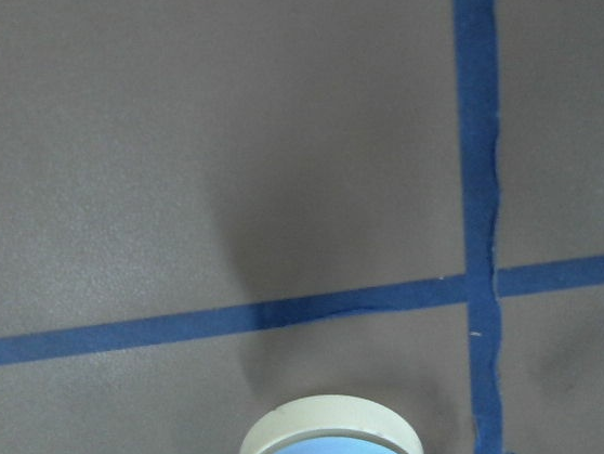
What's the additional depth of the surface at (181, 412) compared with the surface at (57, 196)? Seen from the camera, the surface at (181, 412) lies further off than the surface at (57, 196) by about 0.030 m.
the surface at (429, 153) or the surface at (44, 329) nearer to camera Of the surface at (429, 153) and the surface at (44, 329), the one in front from the camera's view is the surface at (429, 153).
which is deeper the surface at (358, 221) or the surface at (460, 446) Measured from the camera, the farther of the surface at (358, 221) and the surface at (460, 446) is the surface at (460, 446).
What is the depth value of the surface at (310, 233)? From where the picture was taken, the surface at (310, 233) is about 0.149 m away.
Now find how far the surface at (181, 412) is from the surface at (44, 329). The vector from the surface at (44, 329) to the surface at (181, 412) has a length of 0.052 m.
